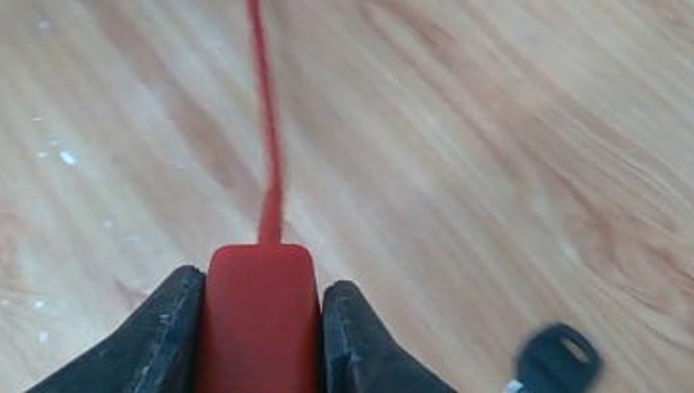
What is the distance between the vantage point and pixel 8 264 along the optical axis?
13.82 inches

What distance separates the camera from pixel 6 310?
13.59 inches

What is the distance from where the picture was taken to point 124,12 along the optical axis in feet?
1.229

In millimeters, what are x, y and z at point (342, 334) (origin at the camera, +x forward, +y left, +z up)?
(110, 1, -19)

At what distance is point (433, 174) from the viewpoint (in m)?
0.329

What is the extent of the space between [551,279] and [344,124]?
4.06 inches

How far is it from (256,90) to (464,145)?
0.303ft

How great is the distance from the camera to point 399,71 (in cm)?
34.3

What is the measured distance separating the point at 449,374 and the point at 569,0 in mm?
158

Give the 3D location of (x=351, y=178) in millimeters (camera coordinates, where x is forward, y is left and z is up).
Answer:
(334, -1, 7)

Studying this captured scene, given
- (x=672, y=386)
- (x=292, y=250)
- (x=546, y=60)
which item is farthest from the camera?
(x=546, y=60)

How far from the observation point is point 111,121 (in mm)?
361

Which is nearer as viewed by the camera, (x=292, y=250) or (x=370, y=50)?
(x=292, y=250)

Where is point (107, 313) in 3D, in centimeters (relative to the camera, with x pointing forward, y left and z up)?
(33.7, 10.0, -4.9)

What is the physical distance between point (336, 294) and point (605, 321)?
0.200 m

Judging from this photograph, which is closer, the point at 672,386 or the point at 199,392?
the point at 199,392

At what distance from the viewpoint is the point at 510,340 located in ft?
1.008

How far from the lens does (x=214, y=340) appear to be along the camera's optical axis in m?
0.117

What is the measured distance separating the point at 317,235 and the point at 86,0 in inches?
6.41

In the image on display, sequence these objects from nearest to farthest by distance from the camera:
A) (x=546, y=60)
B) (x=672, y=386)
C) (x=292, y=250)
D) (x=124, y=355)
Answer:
(x=124, y=355) < (x=292, y=250) < (x=672, y=386) < (x=546, y=60)

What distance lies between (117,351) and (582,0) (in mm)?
284

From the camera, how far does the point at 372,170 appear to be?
334mm
